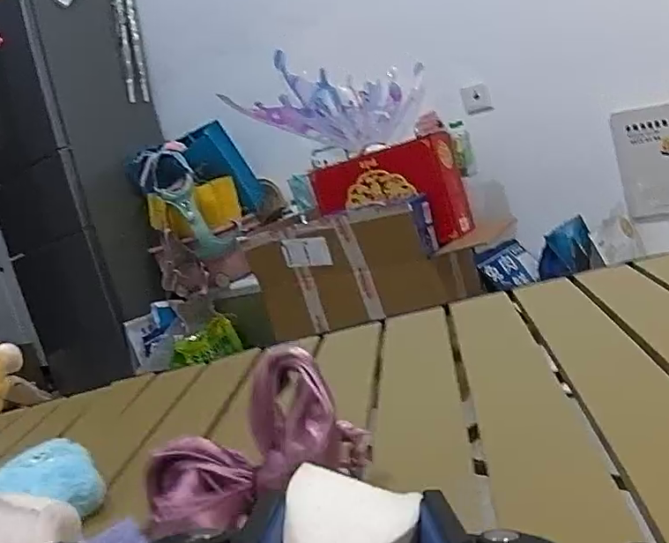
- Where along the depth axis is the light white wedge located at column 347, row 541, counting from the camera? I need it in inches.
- The distance from the camera to the light white wedge located at column 347, row 541 is 4.9 inches.
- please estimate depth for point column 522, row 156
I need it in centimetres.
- The estimated depth of point column 522, row 156 from the camera is 198.0 centimetres.
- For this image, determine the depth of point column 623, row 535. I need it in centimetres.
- Point column 623, row 535 has a depth from the camera of 21.5 centimetres.
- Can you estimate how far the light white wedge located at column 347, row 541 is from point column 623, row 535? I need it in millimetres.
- A straight line from point column 623, row 535 to the light white wedge located at column 347, row 541 would be 146 millimetres long.
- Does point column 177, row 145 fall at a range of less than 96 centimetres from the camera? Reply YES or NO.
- NO
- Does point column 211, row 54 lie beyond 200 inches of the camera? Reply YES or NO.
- NO
